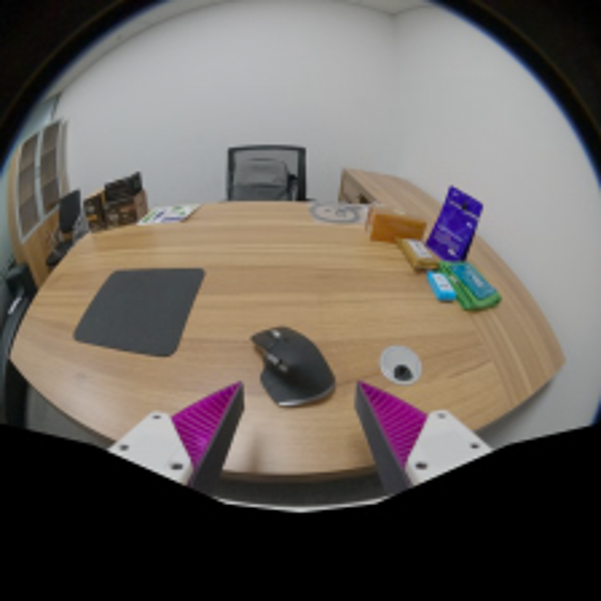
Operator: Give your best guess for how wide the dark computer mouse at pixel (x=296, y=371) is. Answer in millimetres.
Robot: About 80 mm
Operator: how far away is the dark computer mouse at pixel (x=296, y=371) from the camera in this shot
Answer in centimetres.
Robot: About 25 cm
